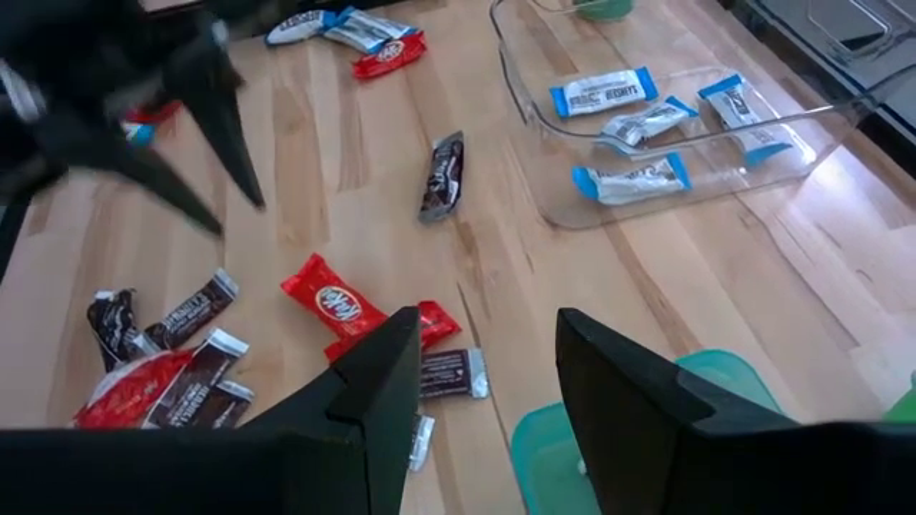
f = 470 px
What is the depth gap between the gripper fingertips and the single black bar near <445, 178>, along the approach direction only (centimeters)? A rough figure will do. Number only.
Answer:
28
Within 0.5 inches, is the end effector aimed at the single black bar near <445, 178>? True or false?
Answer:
False
